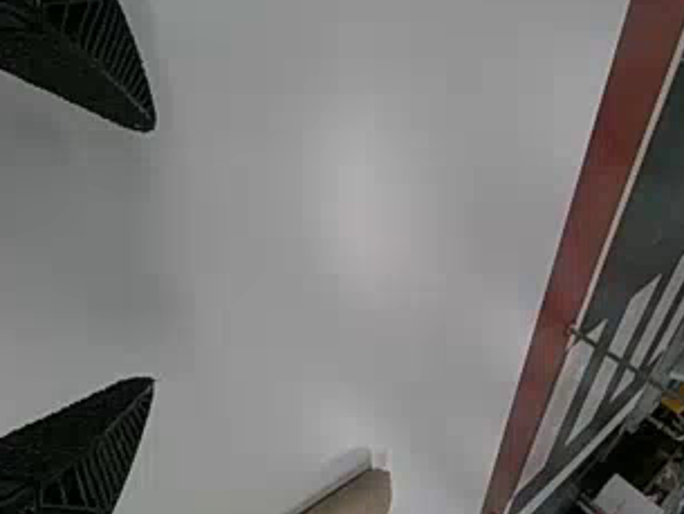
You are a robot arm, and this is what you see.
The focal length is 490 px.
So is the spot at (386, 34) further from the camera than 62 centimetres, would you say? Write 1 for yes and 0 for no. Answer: 0
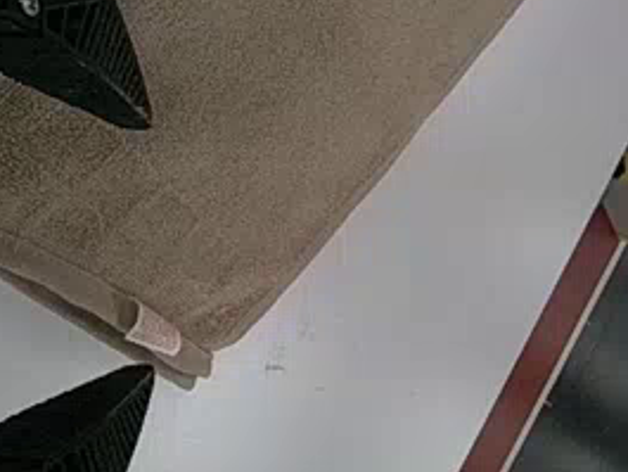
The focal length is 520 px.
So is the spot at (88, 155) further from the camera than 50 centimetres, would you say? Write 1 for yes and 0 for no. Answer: 0
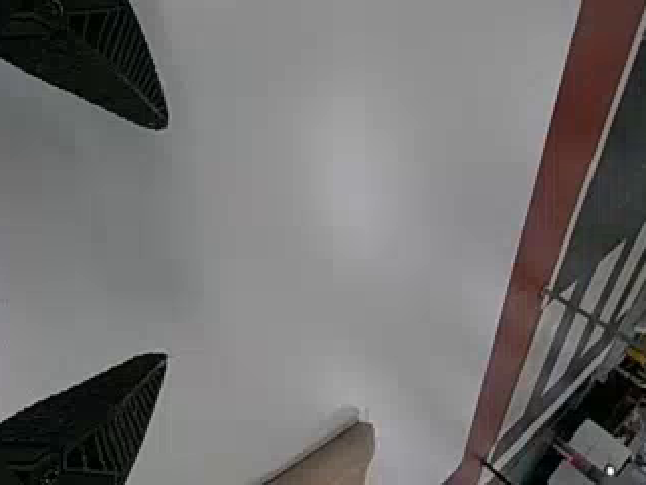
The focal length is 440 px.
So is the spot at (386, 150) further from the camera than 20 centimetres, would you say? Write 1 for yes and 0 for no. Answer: 1
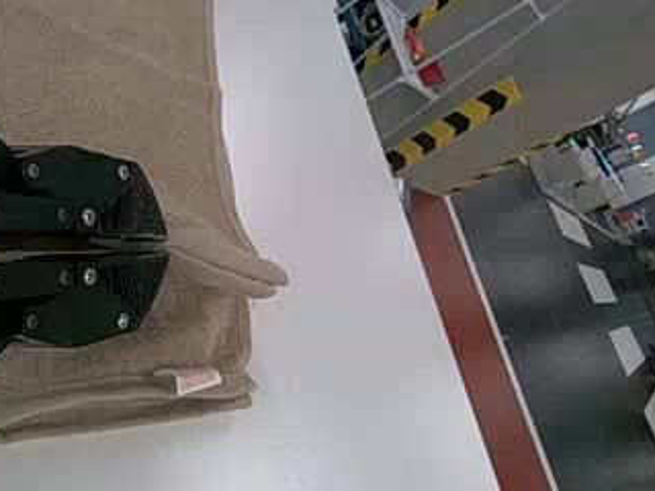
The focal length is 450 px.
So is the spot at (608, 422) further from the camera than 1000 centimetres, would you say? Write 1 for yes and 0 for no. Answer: 0
